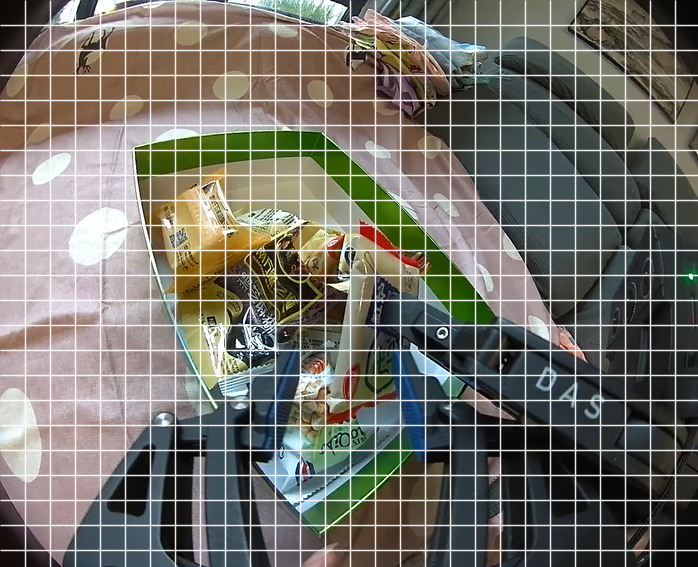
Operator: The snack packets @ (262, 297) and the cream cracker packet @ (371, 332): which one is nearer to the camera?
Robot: the cream cracker packet
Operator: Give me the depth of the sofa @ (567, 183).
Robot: 498 mm
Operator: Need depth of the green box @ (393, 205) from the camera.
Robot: 236 mm
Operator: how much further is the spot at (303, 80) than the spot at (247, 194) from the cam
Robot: 163 mm
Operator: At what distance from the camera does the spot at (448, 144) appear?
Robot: 593 mm
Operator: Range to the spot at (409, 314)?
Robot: 117 mm
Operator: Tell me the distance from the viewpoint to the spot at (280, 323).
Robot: 147 mm
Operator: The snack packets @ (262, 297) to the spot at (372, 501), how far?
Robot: 159 mm
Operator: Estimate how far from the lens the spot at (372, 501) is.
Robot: 140 mm
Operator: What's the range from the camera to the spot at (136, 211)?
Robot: 189 mm
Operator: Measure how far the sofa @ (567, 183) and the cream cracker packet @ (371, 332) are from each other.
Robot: 744 mm
